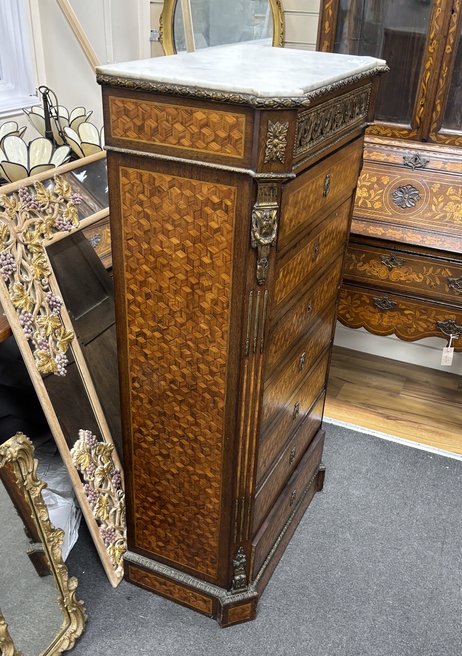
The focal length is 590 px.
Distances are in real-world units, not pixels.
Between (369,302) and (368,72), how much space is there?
121 centimetres

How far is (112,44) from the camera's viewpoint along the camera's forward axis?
12.0 ft

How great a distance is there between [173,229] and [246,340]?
33 centimetres

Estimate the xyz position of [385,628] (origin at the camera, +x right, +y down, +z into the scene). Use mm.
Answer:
(497, 965, 1902)

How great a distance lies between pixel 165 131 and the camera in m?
1.32

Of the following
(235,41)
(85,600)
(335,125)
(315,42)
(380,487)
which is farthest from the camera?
(235,41)

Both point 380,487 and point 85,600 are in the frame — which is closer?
point 85,600

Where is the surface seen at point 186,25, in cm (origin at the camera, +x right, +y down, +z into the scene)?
(-26, -174, 341)

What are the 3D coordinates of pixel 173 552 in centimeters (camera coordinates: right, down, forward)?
(-19, 72, 190)

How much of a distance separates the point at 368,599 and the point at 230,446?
2.75 feet

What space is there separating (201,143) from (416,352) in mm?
2442

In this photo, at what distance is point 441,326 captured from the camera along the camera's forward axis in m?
2.56

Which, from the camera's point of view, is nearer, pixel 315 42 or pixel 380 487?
pixel 380 487

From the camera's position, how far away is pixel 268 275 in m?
1.41

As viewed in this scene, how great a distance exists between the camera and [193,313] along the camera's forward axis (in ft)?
4.97

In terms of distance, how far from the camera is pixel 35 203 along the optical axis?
1.76 meters

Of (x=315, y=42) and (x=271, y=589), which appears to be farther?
(x=315, y=42)

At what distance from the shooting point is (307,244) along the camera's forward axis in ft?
5.52

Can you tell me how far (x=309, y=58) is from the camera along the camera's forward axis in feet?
5.69

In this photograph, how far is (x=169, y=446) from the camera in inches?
68.2

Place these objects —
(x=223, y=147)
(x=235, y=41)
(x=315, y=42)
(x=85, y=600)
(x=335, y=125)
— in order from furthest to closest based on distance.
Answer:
(x=235, y=41) → (x=315, y=42) → (x=85, y=600) → (x=335, y=125) → (x=223, y=147)

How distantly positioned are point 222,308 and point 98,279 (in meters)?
0.82

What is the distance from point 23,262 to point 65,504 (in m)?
0.84
